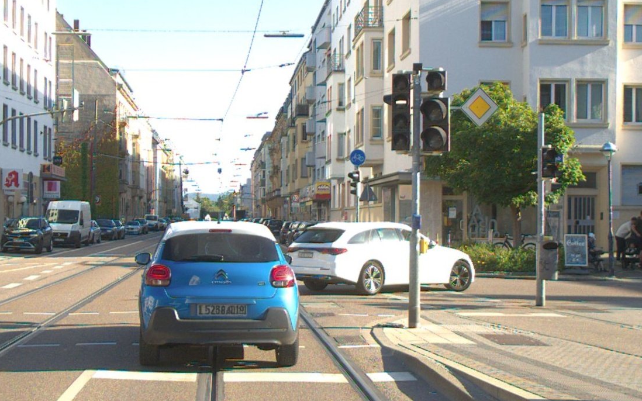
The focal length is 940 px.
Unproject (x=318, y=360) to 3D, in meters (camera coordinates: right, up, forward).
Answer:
(-0.03, -1.70, 10.54)

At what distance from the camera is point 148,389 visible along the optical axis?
853cm

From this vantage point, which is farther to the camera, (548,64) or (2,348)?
(548,64)

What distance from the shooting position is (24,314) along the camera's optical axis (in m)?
14.9

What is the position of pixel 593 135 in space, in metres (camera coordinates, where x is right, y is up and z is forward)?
(11.11, 2.53, 39.68)

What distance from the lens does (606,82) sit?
39.8m

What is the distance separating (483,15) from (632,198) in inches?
381

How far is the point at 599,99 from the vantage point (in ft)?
132

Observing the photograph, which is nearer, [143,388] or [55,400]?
[55,400]

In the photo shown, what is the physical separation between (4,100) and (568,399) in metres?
47.8

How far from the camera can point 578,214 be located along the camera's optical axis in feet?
134

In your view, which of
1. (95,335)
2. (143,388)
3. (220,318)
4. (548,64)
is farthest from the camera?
(548,64)

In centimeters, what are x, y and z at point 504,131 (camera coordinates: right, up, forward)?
(556, 201, 2925)

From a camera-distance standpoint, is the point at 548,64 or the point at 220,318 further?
the point at 548,64

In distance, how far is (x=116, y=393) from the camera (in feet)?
26.8

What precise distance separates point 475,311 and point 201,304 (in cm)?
835

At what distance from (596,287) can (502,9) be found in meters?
19.2

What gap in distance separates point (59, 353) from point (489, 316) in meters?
7.71

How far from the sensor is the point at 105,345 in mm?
11091

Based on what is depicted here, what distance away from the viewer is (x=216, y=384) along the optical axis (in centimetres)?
883

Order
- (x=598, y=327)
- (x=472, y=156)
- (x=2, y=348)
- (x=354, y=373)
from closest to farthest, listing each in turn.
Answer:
1. (x=354, y=373)
2. (x=2, y=348)
3. (x=598, y=327)
4. (x=472, y=156)

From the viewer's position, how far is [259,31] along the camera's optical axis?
129ft

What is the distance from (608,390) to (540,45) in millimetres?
33500
